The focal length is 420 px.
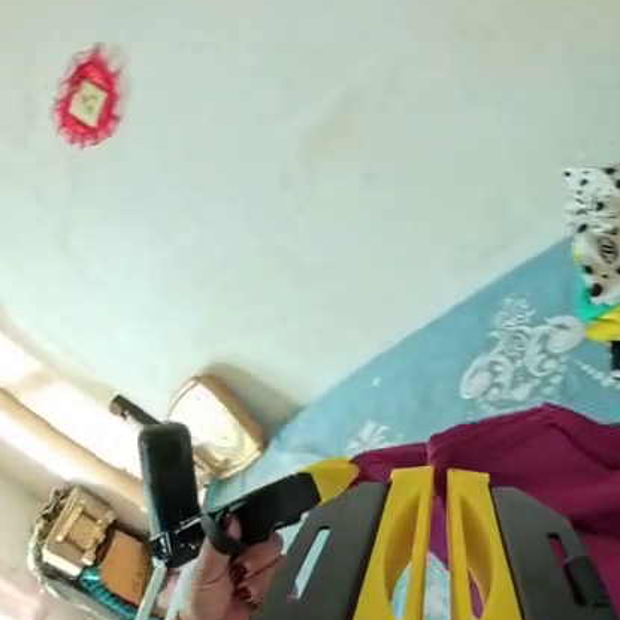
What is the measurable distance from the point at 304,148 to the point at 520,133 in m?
0.427

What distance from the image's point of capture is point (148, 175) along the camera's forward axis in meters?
1.064

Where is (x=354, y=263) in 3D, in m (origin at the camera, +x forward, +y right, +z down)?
(1.021, 0.101, -0.110)

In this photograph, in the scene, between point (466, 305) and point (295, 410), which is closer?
point (466, 305)

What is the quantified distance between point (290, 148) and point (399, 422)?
61.9 cm

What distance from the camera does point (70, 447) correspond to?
87.84 inches

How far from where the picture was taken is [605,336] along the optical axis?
412 mm

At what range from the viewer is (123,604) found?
213.4 centimetres

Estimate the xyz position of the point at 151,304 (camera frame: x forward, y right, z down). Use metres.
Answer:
(1.315, -0.484, -0.044)

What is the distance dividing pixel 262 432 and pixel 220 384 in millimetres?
238

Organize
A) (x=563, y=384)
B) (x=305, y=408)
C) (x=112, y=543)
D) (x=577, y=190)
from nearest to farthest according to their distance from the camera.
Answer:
(x=563, y=384) → (x=577, y=190) → (x=305, y=408) → (x=112, y=543)

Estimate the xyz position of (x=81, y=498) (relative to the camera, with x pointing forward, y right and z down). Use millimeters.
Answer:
(2284, -1469, 975)

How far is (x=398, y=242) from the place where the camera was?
95.7cm

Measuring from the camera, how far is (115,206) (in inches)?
45.30

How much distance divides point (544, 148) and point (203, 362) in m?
1.112

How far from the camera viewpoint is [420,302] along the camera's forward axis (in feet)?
3.316

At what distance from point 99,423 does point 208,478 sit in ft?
2.660

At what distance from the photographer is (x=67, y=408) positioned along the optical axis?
6.540 ft

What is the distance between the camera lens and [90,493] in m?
2.334

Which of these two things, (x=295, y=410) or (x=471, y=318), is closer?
(x=471, y=318)

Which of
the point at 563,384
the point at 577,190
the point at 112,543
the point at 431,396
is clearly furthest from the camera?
the point at 112,543

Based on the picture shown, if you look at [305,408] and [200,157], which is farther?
[305,408]

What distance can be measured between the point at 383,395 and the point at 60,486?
100.48 inches
